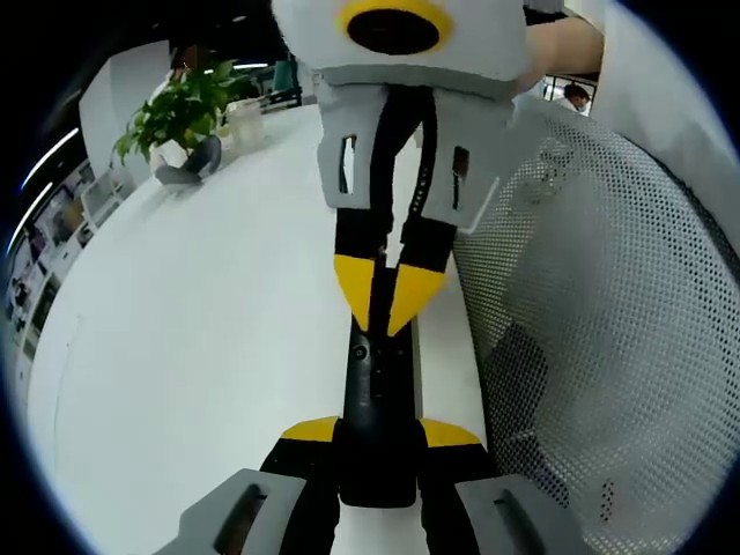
<question>what depth is the slim black remote at (375, 387) at
Use m.</question>
<answer>0.133 meters</answer>
<question>Which of these two is further from the camera: pixel (295, 426), the small round button at (361, 349)?</question>
<answer>the small round button at (361, 349)</answer>
<question>What's the depth to the white table at (197, 347), in m?</question>
<answer>0.151 meters</answer>
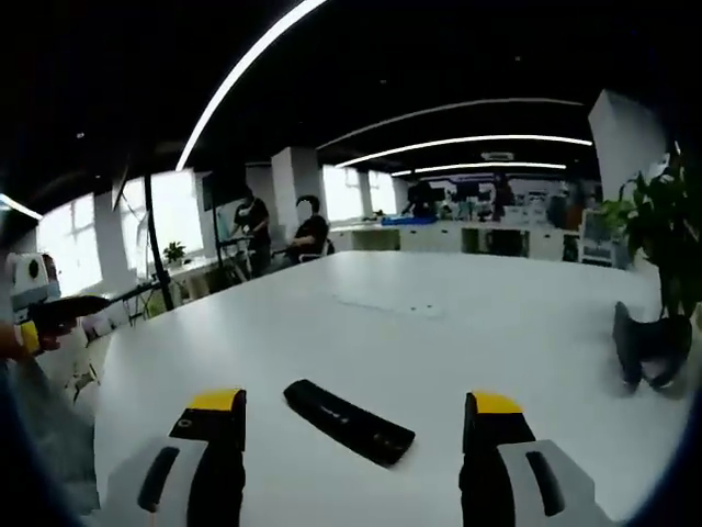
<question>what depth is the remote at (349, 422) at
Use m.</question>
<answer>0.184 meters</answer>
<question>Which of these two is further from the camera: pixel (383, 231), pixel (507, 219)?</question>
<answer>pixel (383, 231)</answer>
<question>What's the depth to pixel (415, 457), in m?</question>
<answer>0.150 meters</answer>
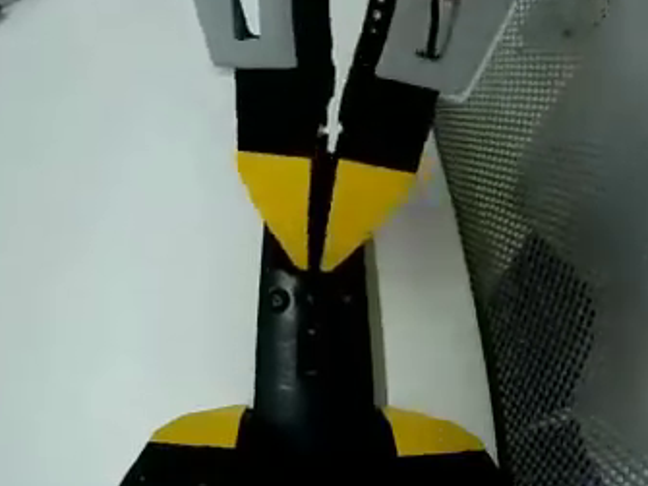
<question>what depth is pixel (173, 138) at
Use m.</question>
<answer>0.199 meters</answer>
<question>Which of these two is further from the camera: the white table at (8, 287), pixel (207, 20)?</question>
<answer>the white table at (8, 287)</answer>
<question>What's the depth to pixel (250, 372), in m?</question>
<answer>0.140 meters</answer>
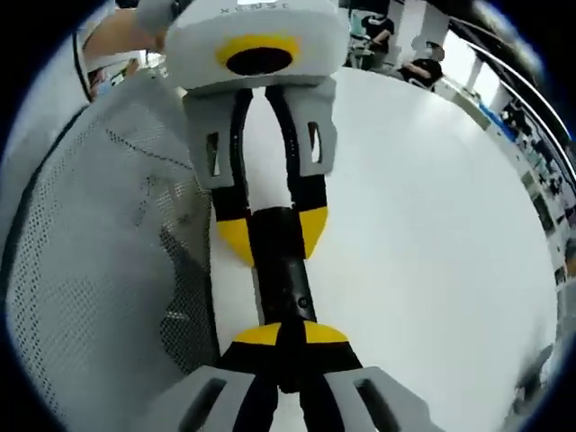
<question>what depth is the remote at (283, 287) at
Use m.</question>
<answer>0.140 meters</answer>
<question>Which of these two is further from the camera: pixel (243, 264), pixel (375, 166)?</question>
<answer>pixel (375, 166)</answer>
<question>What's the depth to pixel (354, 113), in m?</question>
<answer>0.286 meters</answer>
